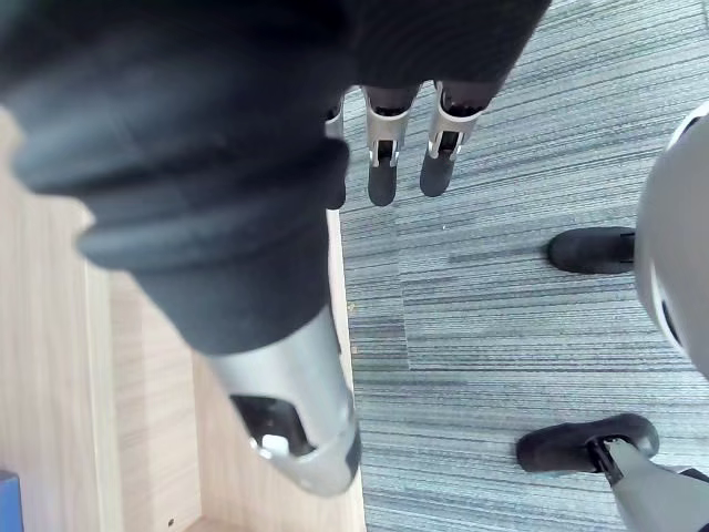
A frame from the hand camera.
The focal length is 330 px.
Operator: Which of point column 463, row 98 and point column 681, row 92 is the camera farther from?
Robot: point column 681, row 92
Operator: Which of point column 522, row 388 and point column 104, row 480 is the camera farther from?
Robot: point column 522, row 388
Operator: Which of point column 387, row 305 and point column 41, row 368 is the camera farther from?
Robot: point column 387, row 305
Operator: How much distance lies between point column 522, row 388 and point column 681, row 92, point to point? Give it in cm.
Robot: 48.5 cm
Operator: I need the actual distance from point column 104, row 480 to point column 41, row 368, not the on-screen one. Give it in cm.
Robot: 11.1 cm
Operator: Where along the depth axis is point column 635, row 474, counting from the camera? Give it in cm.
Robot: 37.2 cm
